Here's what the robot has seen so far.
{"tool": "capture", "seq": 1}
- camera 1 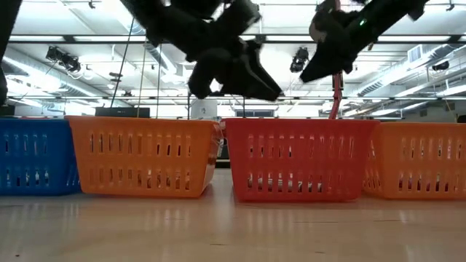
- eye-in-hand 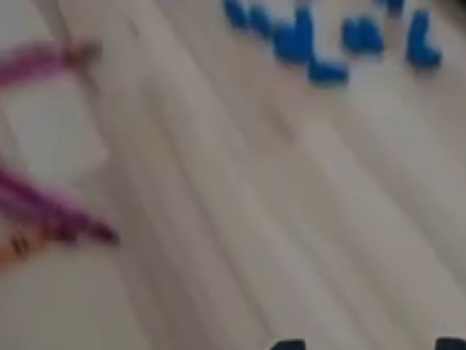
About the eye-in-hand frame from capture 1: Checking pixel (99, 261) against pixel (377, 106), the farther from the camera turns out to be pixel (377, 106).
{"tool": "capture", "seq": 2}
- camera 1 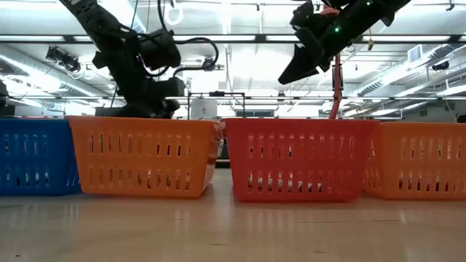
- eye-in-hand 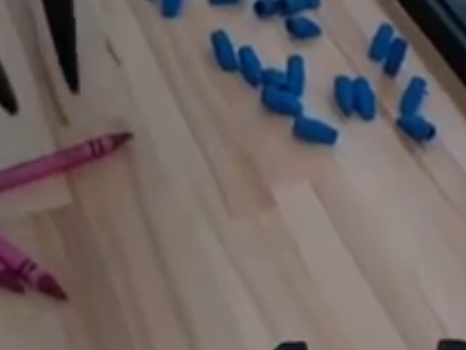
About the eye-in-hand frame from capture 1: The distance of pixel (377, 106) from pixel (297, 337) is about 160 millimetres.
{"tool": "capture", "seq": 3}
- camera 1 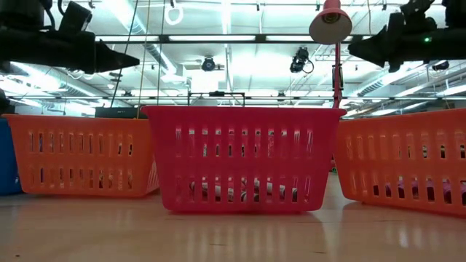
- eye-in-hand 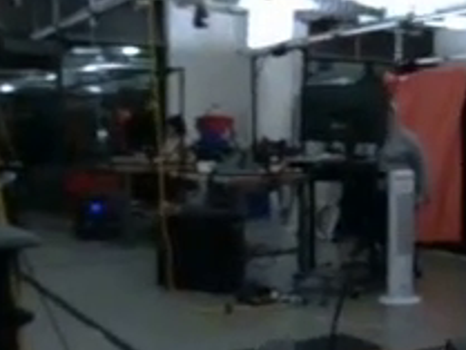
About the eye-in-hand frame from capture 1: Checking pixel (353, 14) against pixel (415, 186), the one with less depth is pixel (415, 186).
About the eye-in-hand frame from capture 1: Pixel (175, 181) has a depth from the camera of 385 millimetres.
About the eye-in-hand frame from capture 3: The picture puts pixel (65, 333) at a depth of 3812 millimetres.
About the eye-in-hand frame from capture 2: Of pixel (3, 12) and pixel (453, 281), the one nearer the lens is pixel (453, 281).
